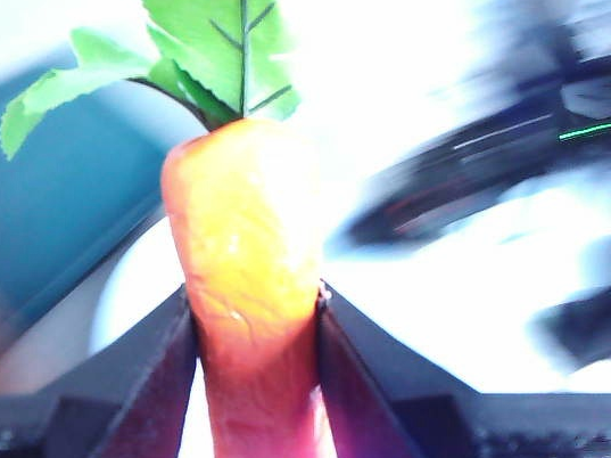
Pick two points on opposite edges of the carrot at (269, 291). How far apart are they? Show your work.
True size ≈ 3.0 cm
Edge pixels: (188, 301), (320, 286)
Size in the image = √((320 - 188)² + (301 - 286)²) = 133 px
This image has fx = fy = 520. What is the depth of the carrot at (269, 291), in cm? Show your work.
Depth = focal length × true size / size in the image = 520 × 3.0 / 133 = 11.7 cm
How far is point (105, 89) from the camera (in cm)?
45.2
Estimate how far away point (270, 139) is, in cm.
11.3
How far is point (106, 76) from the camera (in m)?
0.122
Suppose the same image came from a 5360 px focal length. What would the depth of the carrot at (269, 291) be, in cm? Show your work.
Depth = focal length × true size / size in the image = 5360 × 3.0 / 133 = 120.9 cm
